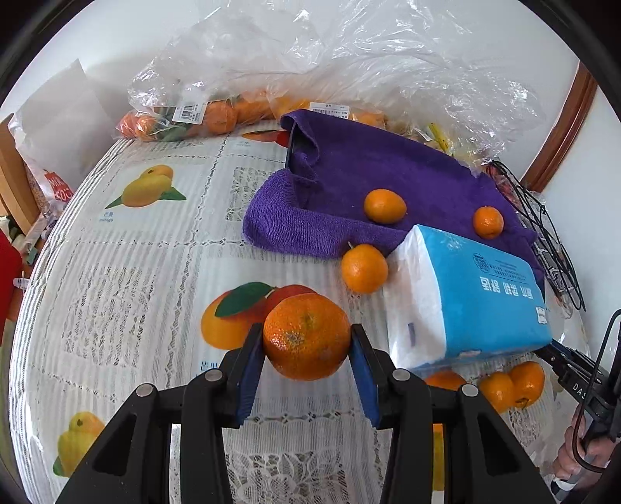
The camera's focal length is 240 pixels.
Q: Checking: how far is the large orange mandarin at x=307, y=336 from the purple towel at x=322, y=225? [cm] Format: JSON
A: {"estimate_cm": 7.9}
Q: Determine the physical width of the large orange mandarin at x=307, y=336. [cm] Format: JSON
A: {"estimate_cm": 3.9}
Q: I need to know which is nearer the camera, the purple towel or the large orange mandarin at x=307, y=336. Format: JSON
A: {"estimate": "large orange mandarin"}
